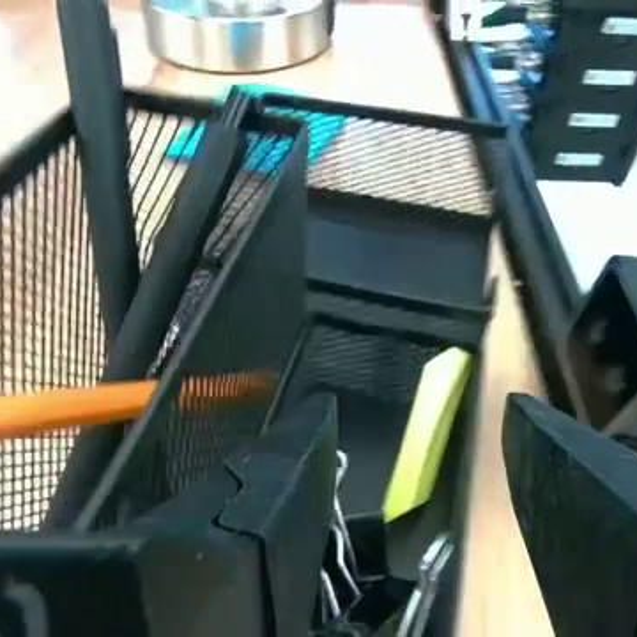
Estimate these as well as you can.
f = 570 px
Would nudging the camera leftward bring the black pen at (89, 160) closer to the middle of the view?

yes

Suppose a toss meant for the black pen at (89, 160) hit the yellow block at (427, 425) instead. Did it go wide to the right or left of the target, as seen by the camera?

right

